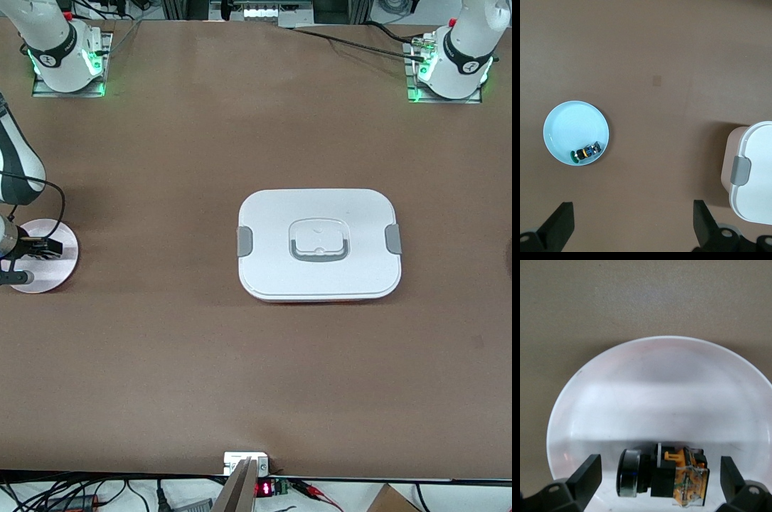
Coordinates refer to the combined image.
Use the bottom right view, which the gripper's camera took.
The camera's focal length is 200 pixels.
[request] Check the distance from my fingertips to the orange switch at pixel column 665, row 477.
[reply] 1.8 centimeters
